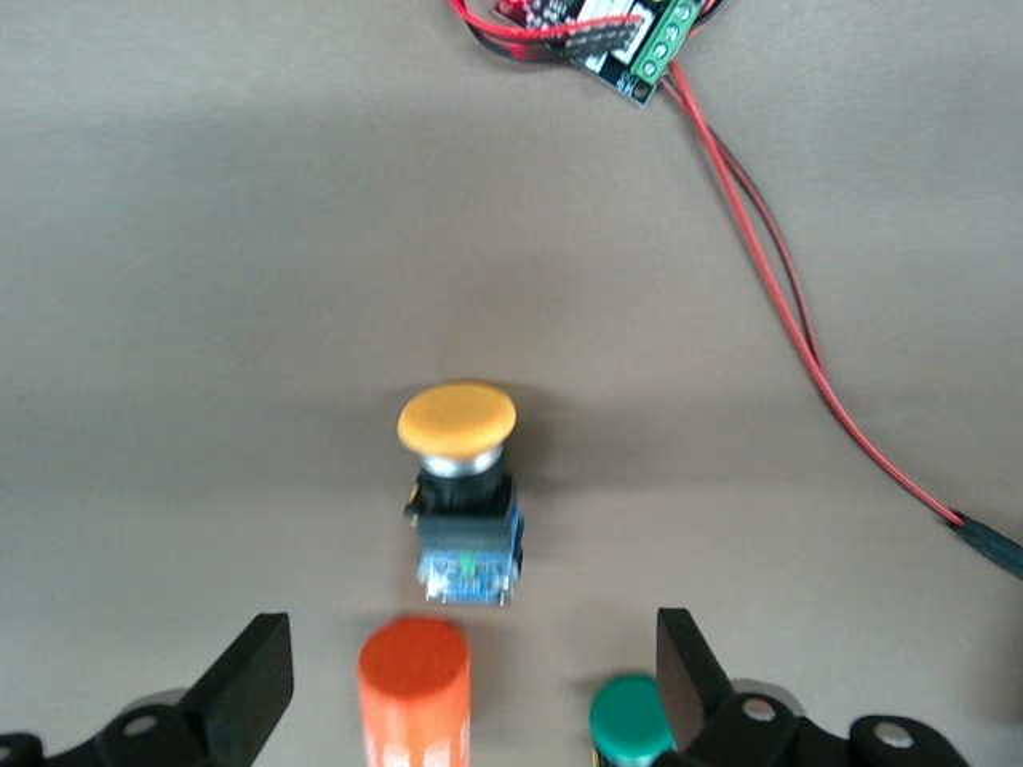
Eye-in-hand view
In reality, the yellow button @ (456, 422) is 1.5 in wide.
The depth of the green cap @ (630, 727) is 10.2 in.
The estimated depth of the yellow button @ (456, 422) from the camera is 8.0 in.
